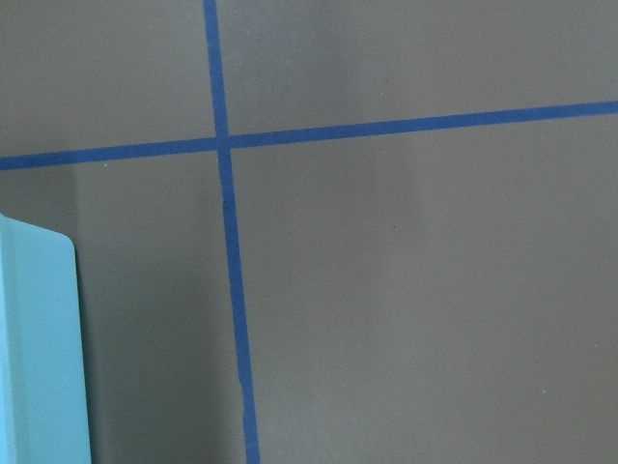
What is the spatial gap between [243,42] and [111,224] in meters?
0.177

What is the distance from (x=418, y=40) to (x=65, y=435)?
1.267ft

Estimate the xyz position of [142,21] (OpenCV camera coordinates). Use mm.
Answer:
(-132, -165, 352)

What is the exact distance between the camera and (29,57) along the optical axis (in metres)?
0.347

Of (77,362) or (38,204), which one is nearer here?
(77,362)

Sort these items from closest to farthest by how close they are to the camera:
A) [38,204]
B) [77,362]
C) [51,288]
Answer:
[51,288], [77,362], [38,204]

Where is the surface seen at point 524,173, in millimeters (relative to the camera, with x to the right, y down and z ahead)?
(173, -46, 357)

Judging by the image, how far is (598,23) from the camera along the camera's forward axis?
1.201 ft

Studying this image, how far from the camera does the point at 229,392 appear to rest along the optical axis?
33.9 centimetres

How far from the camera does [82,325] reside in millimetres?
337

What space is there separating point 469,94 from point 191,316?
28.1 cm

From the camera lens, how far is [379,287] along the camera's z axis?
1.140 ft

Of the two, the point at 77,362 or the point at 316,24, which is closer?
the point at 77,362

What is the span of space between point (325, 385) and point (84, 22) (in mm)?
341

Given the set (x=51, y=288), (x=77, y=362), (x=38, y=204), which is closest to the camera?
(x=51, y=288)

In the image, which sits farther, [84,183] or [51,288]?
[84,183]

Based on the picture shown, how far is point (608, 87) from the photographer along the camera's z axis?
1.192ft

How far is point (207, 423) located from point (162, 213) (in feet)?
0.537

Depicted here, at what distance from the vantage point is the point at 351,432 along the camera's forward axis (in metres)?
0.340

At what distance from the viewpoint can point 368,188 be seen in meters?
0.351

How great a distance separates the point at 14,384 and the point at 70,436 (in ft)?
0.254

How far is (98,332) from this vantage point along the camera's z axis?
33.7 cm

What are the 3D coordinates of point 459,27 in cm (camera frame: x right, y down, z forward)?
(12.2, -16.5, 36.1)
